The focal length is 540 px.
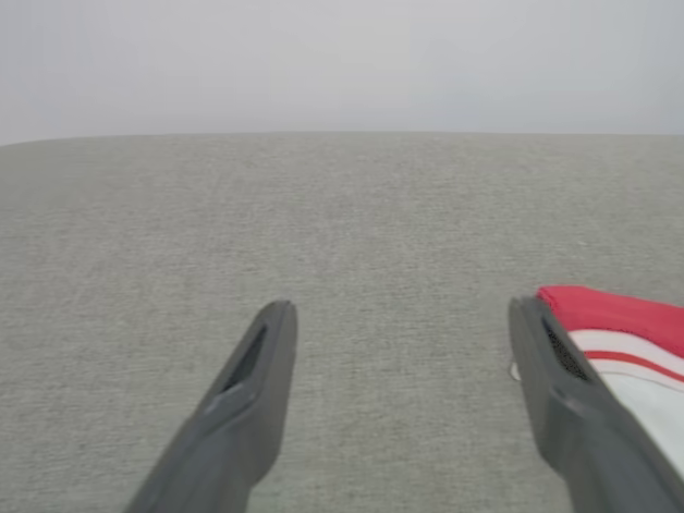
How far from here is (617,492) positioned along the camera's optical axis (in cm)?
6.4

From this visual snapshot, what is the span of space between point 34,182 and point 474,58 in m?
0.404

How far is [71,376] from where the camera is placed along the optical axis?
0.236 meters

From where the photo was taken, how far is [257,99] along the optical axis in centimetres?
55.9

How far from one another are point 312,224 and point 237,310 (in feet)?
0.241

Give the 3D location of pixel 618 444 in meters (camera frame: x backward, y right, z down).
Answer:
(-0.068, 0.036, 0.025)

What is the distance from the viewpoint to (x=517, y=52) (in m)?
0.534

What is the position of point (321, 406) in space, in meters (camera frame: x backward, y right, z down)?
(-0.213, -0.008, 0.058)

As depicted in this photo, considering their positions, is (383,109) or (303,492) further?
(383,109)

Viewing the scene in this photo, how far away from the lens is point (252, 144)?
1.323 feet

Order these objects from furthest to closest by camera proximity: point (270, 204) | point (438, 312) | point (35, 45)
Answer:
point (35, 45) > point (270, 204) > point (438, 312)

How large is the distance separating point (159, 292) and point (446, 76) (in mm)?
396

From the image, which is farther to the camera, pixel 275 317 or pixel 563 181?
pixel 563 181

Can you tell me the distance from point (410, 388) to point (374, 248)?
8.9 cm

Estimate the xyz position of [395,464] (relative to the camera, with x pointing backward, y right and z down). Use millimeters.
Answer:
(-193, 19, 74)

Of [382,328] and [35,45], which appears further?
[35,45]

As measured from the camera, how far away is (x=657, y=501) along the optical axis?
0.198 ft

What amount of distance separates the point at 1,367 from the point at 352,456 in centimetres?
15.6

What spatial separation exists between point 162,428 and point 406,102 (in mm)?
441

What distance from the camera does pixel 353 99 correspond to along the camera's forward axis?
563 millimetres

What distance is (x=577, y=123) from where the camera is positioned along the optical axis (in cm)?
58.3

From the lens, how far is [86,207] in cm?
34.2

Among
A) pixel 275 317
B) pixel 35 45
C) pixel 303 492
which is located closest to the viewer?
pixel 275 317
